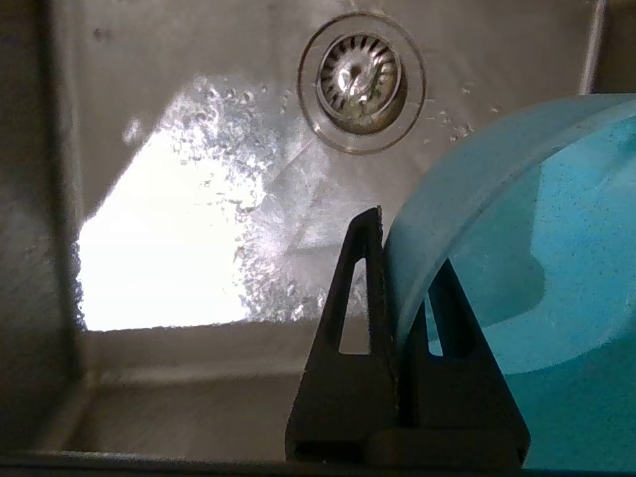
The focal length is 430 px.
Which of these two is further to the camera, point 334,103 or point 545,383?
point 334,103

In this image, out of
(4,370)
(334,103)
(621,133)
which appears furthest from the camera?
(334,103)

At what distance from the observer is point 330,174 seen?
1.254ft

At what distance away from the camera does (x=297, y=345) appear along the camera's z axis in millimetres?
403

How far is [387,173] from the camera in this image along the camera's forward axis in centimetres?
39.4

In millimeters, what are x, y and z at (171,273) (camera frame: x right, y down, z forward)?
(-120, 29, 364)

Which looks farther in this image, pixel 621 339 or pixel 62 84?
pixel 62 84

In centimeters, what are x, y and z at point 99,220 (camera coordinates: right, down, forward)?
(-16.9, -1.4, 34.5)

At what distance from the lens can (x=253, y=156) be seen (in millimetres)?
365

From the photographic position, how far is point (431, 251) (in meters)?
0.09

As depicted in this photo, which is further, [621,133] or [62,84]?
[62,84]

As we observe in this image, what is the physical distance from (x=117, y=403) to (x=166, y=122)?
8.99 inches

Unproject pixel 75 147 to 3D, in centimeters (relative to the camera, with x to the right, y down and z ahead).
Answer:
(-17.9, -6.8, 33.2)

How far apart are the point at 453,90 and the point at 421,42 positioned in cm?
5.3

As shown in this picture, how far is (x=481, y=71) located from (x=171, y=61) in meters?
0.27

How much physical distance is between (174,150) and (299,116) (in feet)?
0.34

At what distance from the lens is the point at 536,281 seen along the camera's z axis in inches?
6.04

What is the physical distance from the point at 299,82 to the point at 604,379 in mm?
303

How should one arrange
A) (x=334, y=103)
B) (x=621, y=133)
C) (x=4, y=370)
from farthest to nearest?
(x=334, y=103)
(x=4, y=370)
(x=621, y=133)

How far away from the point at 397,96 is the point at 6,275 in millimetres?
317

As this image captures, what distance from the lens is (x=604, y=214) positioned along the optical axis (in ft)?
0.46

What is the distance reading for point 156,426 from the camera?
0.34 meters

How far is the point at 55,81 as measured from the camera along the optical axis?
1.058 feet
